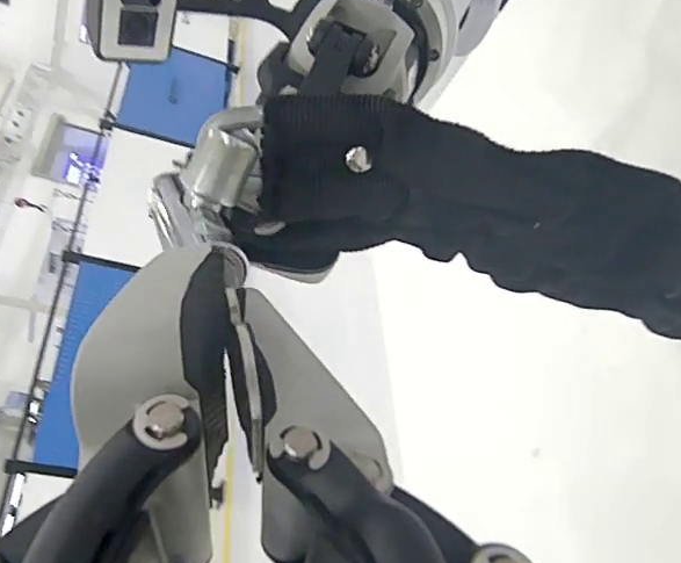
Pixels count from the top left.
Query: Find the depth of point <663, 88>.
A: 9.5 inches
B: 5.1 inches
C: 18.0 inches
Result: C
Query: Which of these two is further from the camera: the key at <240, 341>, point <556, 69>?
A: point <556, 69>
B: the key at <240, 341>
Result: A
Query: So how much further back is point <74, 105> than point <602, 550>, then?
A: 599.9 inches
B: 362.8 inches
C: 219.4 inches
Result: C
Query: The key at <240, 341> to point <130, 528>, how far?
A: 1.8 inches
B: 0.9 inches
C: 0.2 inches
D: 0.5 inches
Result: A
